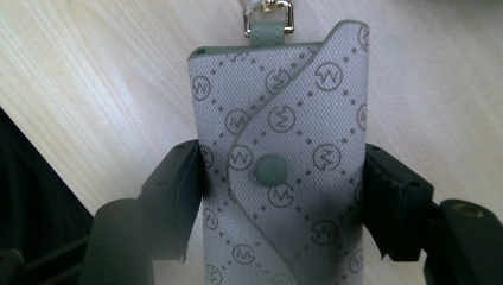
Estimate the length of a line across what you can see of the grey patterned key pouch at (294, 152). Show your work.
Actual span ≈ 5.0 cm
Endpoints: (202, 152), (363, 152)
Apparent span = 363 − 202 = 161 px
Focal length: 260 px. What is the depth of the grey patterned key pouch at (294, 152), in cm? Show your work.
Distance from the camera = focal length × actual span / apparent span = 260 × 5.0 / 161 = 8.1 cm
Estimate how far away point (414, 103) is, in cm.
10.6
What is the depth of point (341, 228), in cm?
7.8
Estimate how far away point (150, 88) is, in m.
0.121
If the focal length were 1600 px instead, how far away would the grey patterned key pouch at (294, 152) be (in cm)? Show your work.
Distance from the camera = focal length × actual span / apparent span = 1600 × 5.0 / 161 = 49.7 cm
